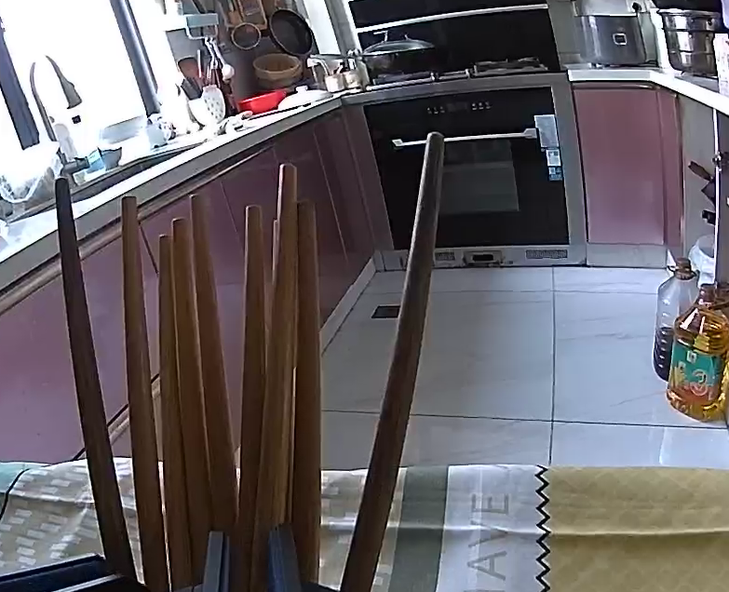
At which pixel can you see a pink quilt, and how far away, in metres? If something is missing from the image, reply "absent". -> absent
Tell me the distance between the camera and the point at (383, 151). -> 2.31 metres
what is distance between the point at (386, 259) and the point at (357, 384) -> 0.88 metres
